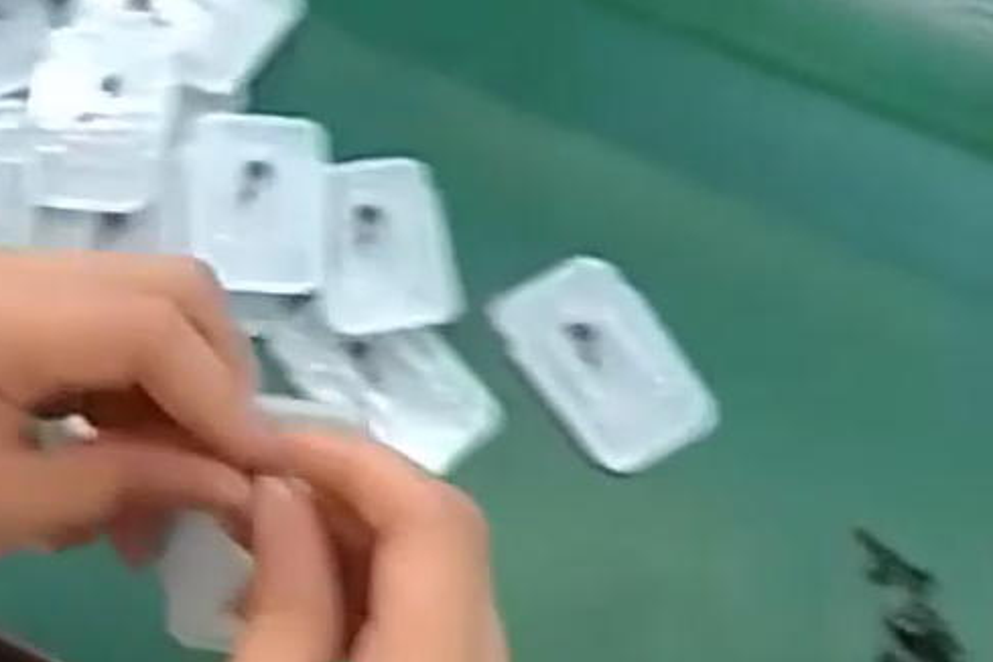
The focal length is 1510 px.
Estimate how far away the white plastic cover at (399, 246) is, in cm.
50.5
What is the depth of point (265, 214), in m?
0.504
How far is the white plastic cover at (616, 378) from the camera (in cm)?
49.2
